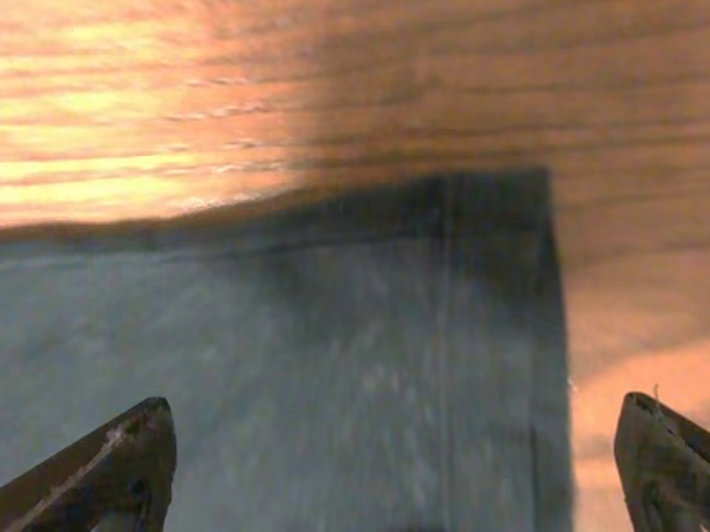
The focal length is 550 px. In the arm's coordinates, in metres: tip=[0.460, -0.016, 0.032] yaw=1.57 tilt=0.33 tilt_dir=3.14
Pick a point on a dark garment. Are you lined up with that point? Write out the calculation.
Dark garment: at (338, 328)
Spot straight below the gripper: (391, 363)
Error right in the picture: about -0.013 m
Error up in the picture: about 0.009 m
Picture right, in the arm's axes = (cos(yaw), sin(yaw)) = (cos(1.57), sin(1.57)) = (0.001, 1.000)
Picture up, in the arm's axes = (-sin(yaw), cos(yaw)) = (-1.000, 0.001)
Move = error right * picture right + error up * picture up = -0.013 * (0.001, 1.000) + 0.009 * (-1.000, 0.001) = (-0.009, -0.013) m
Target = tip + move = (0.460, -0.016) + (-0.009, -0.013) = (0.451, -0.029) m
Distance to move = sqrt((-0.009)^2 + (-0.013)^2) = 0.016 m
Lined up (within 0.02 m)? 0.016 < 0.02, so yes
